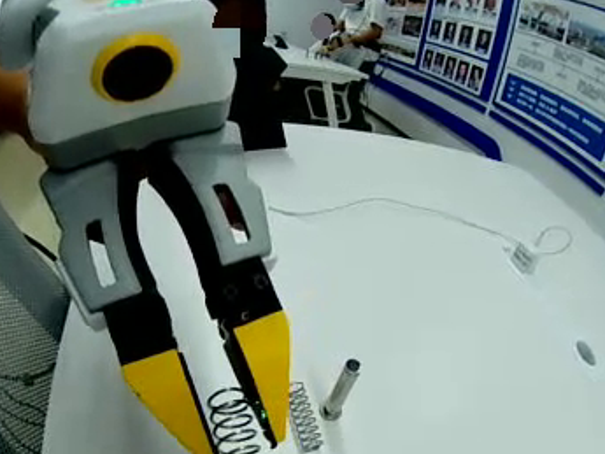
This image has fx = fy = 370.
How far off is the spot at (197, 353) from whoever took this picture?
Answer:
0.271 m.
From the viewpoint of this shot, is the spot at (434, 81) under 4 m away?
Answer:
Yes.
What is the distance between the camera and the spot at (555, 342)?
Answer:
0.371 m.
Could you estimate how far the spot at (318, 86) is from the camera?
Answer:
2.343 m.
How far off is the spot at (107, 311) from whoever took this picture?
Answer:
0.116 m.
From where the camera stands, is the spot at (120, 418) or the spot at (269, 360) closer?
Answer:
The spot at (269, 360).
